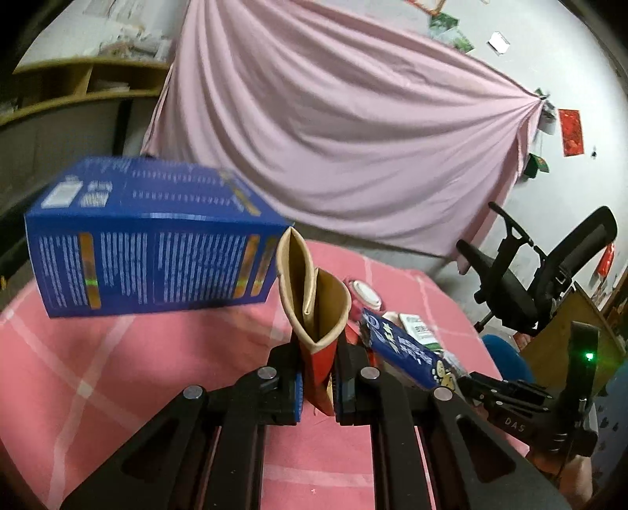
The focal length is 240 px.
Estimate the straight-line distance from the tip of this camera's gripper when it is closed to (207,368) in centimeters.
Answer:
7.6

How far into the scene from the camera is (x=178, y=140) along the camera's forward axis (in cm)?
82.9

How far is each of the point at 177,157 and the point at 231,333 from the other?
3.463 feet

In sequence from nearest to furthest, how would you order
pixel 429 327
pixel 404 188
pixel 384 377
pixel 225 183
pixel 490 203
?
pixel 384 377, pixel 225 183, pixel 429 327, pixel 490 203, pixel 404 188

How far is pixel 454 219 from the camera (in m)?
1.078

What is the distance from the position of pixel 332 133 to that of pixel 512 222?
75.5 centimetres

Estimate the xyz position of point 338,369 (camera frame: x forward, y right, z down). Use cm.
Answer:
(8.3, 0.9, 3.9)

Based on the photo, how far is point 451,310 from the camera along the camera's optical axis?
1.210 ft

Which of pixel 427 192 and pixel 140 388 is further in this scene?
pixel 427 192

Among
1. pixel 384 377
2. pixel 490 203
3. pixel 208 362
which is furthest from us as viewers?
pixel 490 203

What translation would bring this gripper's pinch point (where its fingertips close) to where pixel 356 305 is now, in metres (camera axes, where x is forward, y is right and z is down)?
(0.103, 0.041, 0.006)

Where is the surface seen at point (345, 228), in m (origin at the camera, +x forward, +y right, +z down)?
(1.115, 0.140, -0.172)

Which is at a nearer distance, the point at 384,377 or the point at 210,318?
the point at 384,377

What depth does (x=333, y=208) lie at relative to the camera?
1056 millimetres

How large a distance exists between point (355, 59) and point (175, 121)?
78.8 centimetres

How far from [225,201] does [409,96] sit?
983 millimetres

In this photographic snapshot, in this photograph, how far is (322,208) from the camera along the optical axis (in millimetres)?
1051

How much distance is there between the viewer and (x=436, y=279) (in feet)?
4.293

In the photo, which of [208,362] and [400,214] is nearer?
[208,362]

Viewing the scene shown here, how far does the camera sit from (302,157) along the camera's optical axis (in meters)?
0.929

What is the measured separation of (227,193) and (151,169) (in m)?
0.085

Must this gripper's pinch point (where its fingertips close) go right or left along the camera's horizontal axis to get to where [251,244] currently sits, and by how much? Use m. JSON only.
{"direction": "left", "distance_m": 0.044}

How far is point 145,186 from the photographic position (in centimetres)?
14.3

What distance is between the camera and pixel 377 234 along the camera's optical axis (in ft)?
3.719

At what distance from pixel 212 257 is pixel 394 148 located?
991mm

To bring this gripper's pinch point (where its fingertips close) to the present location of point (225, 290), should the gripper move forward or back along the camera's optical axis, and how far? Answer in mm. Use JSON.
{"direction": "forward", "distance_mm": 42}

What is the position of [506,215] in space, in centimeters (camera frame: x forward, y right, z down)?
(60.7, 64.1, -16.6)
